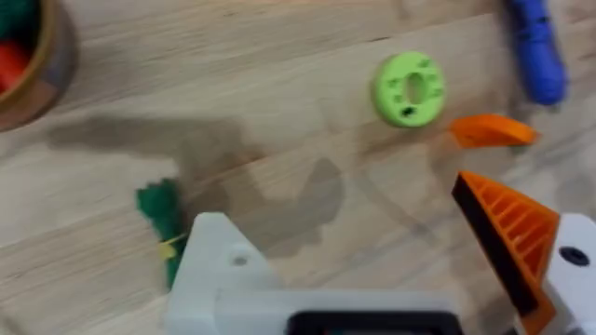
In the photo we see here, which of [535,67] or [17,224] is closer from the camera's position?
[17,224]

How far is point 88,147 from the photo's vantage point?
11.56 inches

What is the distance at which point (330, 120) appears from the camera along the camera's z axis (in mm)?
374

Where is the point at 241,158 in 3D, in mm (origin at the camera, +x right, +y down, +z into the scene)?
(-54, -12, 341)

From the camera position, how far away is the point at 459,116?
0.439 meters

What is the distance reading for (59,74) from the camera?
0.828 feet

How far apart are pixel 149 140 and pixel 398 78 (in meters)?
0.272

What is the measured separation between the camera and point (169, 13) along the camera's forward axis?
1.026 ft

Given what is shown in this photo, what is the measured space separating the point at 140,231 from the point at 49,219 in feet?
0.232

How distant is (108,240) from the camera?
11.83 inches

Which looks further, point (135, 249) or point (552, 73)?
point (552, 73)

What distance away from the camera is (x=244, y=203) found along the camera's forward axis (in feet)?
1.127

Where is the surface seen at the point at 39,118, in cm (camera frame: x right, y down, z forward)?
(-21.2, -4.3, 28.0)

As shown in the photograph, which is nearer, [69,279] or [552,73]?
[69,279]

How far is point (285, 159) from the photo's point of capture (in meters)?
0.358

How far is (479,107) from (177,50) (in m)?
0.379

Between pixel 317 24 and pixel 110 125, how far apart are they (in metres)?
0.229
